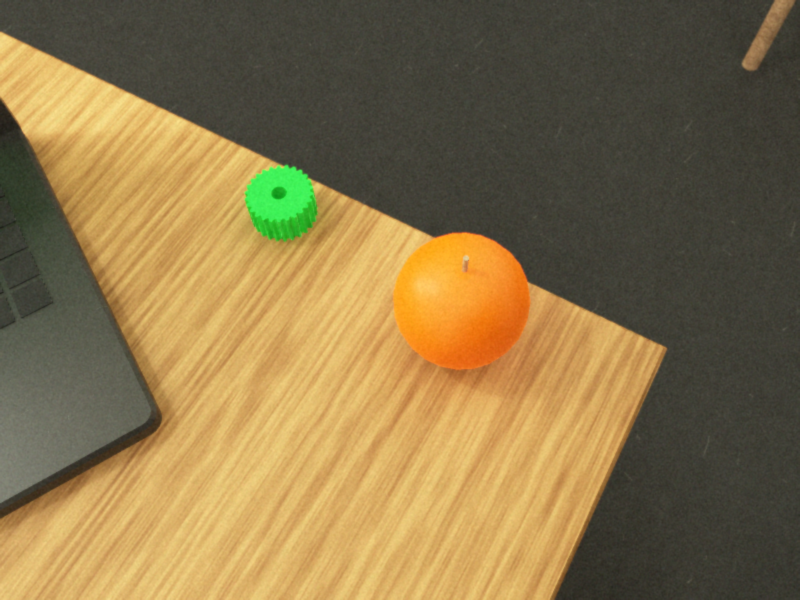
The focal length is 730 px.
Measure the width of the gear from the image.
Edge to edge, the gear spans 3.4 cm.

